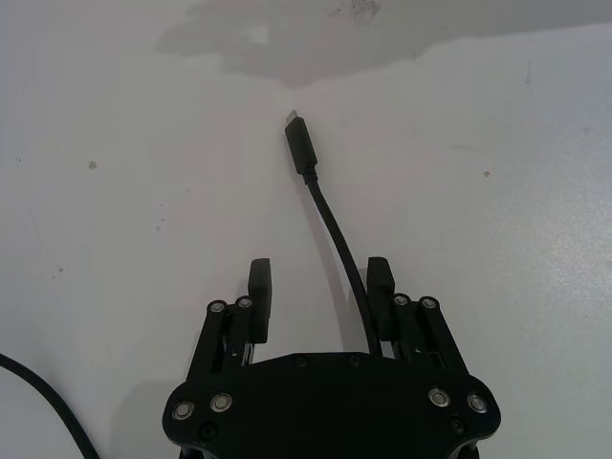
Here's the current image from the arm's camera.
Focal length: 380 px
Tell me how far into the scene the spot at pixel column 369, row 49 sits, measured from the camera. 20.9 cm.
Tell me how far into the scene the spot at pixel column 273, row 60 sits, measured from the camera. 22.3 cm.
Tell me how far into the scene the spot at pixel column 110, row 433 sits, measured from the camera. 20.0 cm.
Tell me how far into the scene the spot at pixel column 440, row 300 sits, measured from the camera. 17.3 cm.
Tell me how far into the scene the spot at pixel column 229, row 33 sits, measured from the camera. 23.4 cm.
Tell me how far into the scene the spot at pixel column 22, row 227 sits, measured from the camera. 25.2 cm.
